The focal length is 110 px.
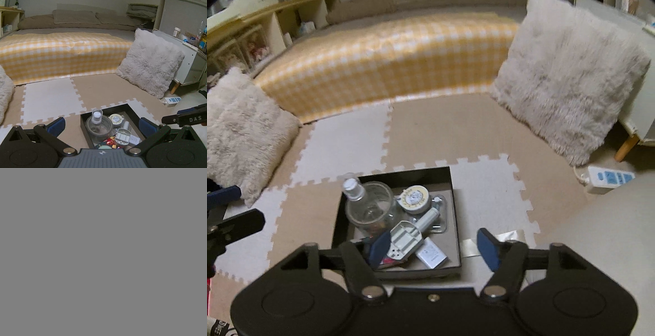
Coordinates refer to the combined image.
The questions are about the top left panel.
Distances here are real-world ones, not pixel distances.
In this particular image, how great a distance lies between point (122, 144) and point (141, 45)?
22.03 inches

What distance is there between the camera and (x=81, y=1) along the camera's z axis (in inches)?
59.33

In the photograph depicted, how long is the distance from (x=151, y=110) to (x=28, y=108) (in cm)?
57.6

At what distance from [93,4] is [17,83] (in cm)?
184.0

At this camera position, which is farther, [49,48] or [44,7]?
[44,7]

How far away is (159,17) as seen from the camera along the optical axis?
4.481ft

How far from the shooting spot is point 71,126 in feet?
1.236

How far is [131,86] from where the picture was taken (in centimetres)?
67.8

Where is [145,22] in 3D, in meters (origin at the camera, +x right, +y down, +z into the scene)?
(0.804, -1.194, 1.822)

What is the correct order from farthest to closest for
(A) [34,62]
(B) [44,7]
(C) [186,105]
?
(B) [44,7] → (A) [34,62] → (C) [186,105]

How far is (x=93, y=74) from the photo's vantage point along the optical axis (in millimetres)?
720

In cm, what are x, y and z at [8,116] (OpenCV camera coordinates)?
(-40.9, 12.8, 33.5)

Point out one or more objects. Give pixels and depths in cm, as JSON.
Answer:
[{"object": "tray", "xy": [132, 115], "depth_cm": 40.5}]

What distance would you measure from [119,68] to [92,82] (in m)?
0.224

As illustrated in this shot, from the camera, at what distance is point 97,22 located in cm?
157.2

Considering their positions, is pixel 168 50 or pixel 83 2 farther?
pixel 83 2

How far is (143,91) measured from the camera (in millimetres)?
651

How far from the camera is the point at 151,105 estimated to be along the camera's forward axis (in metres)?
0.549
